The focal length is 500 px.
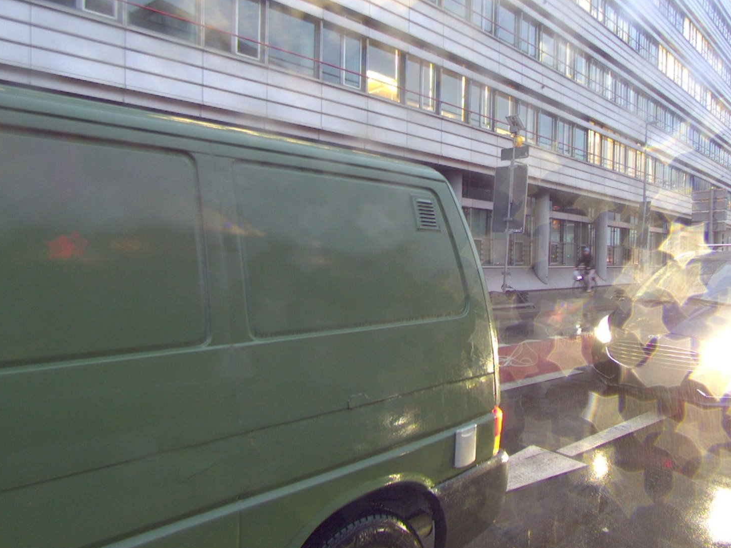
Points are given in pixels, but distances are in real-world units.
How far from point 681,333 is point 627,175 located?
23295mm

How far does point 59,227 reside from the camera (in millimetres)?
1102

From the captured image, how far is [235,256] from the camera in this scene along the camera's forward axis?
1299mm

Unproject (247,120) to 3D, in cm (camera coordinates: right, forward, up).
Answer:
(-35, 152, 45)

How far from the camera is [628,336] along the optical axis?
201 inches

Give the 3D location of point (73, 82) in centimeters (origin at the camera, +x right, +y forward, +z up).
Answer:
(-71, 126, 45)

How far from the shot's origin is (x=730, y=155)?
127ft

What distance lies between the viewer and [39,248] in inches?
42.1

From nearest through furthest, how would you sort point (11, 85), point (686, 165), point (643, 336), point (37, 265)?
point (37, 265) < point (11, 85) < point (643, 336) < point (686, 165)

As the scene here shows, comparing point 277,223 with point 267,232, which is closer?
point 267,232

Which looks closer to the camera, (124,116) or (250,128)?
(124,116)

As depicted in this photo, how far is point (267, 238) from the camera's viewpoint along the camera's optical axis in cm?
139

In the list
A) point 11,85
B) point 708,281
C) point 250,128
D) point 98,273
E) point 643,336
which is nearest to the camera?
point 98,273

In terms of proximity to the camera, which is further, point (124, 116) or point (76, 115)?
point (124, 116)

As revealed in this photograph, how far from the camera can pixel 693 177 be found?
3276 centimetres

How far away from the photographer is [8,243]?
1165 millimetres

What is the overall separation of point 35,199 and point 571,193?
78.7ft

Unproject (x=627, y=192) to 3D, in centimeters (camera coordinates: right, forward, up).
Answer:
(1359, 2485, 404)

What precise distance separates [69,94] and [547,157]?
20406 mm

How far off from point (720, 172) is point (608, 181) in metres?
20.3

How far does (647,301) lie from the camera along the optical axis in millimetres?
5454

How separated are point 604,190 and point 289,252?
979 inches

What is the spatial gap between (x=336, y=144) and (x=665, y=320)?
4.63 m
